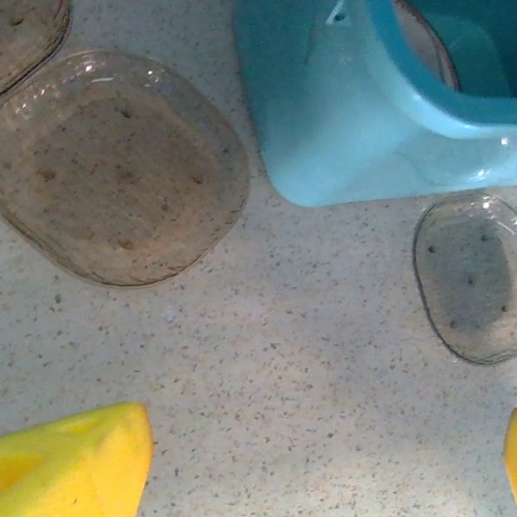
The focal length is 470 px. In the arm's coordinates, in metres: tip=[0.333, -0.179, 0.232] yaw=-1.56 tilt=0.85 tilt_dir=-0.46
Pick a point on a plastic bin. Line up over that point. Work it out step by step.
Plastic bin: at (344, 119)
Where the gripper would land: (164, 401)
Offset right in the picture ≈ 0.057 m
Offset up in the picture ≈ 0.139 m
Picture right, in the arm's axes = (cos(yaw), sin(yaw)) = (cos(-1.56), sin(-1.56)) = (0.011, -1.000)
Picture up, in the arm's axes = (-sin(yaw), cos(yaw)) = (1.000, 0.011)
Move = offset right · picture right + offset up · picture up = 0.057 · (0.011, -1.000) + 0.139 · (1.000, 0.011) = (0.140, -0.055) m
Target = tip + move = (0.333, -0.179) + (0.140, -0.055) = (0.473, -0.234) m
Distance to move = √(0.140² + (-0.055)²) = 0.150 m
Lined up before the move (within 0.02 m)? 0.150 ≥ 0.02, so no
